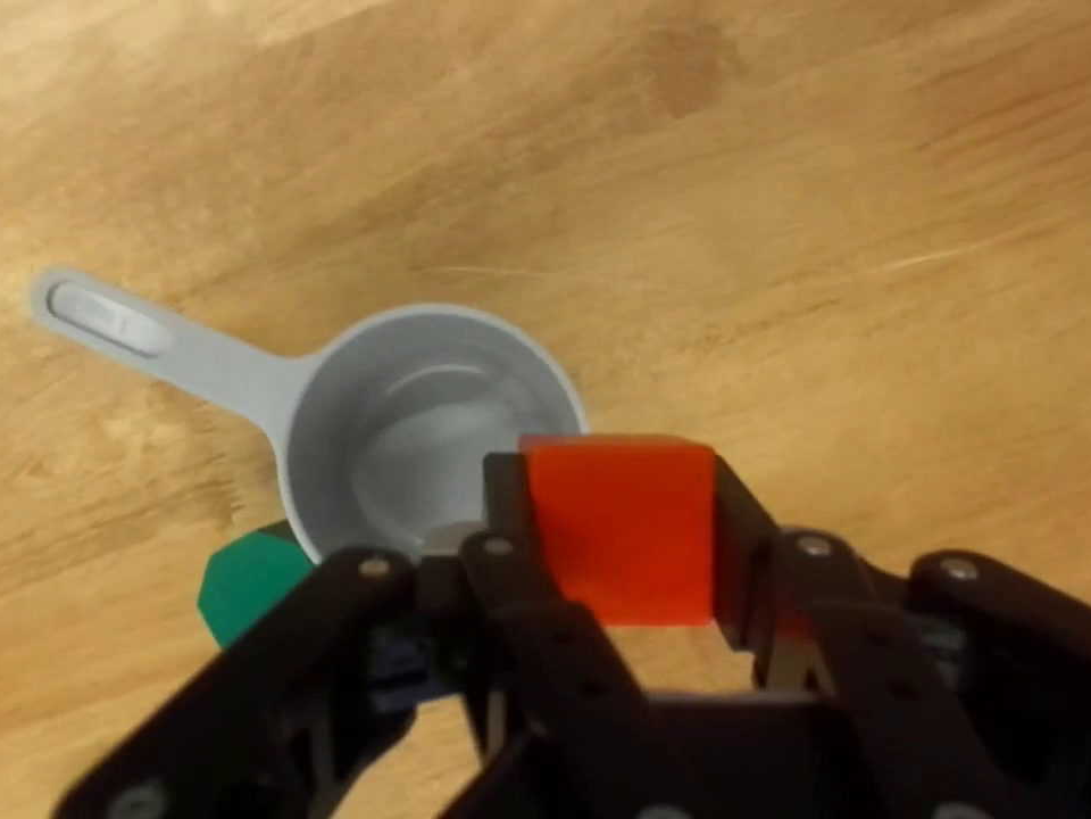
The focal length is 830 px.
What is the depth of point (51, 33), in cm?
30.2
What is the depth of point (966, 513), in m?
0.271
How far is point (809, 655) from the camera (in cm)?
10.3
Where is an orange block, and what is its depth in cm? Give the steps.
Pixel: (623, 487)
Edges: (618, 436), (618, 623)
Apparent span = 623 - 436 = 187 px
Real span ≈ 3.3 cm
Distance = focal length * real span / apparent span = 830 * 3.3 / 187 = 14.6 cm
